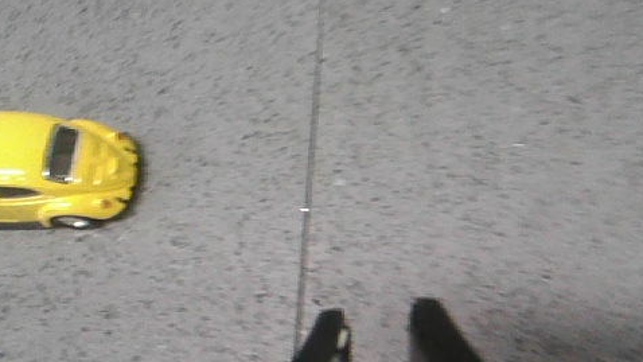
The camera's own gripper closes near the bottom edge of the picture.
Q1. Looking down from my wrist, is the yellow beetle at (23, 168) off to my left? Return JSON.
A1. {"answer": true}

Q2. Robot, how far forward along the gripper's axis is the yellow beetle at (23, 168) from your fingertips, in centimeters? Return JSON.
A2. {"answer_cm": 15.7}

